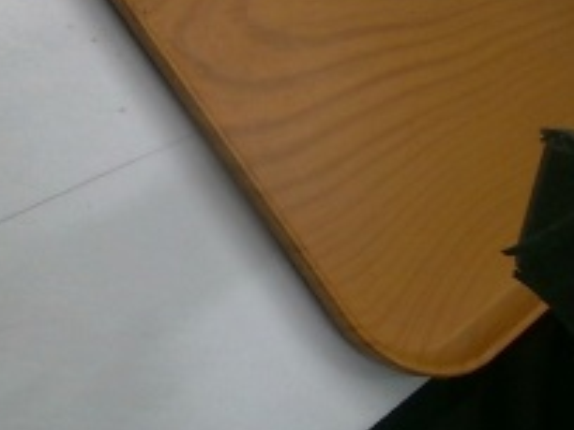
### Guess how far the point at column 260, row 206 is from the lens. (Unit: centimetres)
19.6 centimetres

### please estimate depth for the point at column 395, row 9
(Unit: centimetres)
26.1 centimetres

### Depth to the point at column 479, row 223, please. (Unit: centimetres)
23.2 centimetres

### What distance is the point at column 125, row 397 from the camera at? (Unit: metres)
0.161 metres

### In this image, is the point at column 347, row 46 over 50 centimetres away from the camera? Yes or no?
no

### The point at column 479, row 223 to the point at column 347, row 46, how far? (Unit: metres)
0.083 metres

